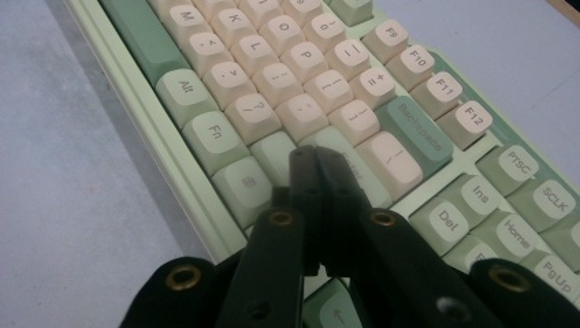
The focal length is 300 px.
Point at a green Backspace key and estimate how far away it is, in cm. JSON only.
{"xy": [417, 135], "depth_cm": 12.6}
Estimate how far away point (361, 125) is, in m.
0.126
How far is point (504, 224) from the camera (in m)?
0.114
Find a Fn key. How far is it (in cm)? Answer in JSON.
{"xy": [214, 134], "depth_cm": 11.0}
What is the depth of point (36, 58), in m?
0.139
